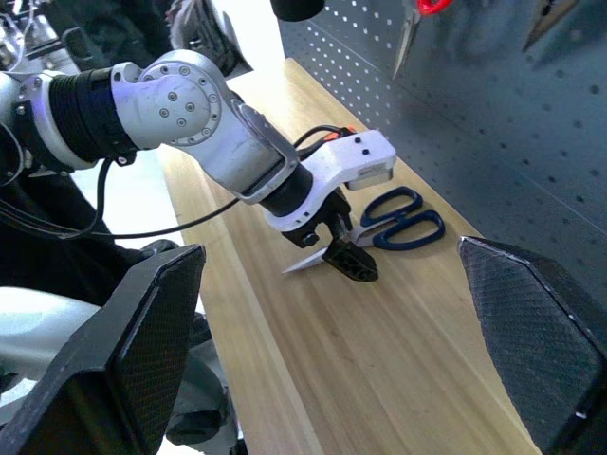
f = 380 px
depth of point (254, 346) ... 0.342 metres.
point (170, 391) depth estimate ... 0.076 metres.
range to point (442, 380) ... 0.296 metres.
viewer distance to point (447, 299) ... 0.342 metres.
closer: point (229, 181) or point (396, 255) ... Point (229, 181).
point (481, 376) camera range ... 0.294 metres.
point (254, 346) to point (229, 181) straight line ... 0.154 metres.
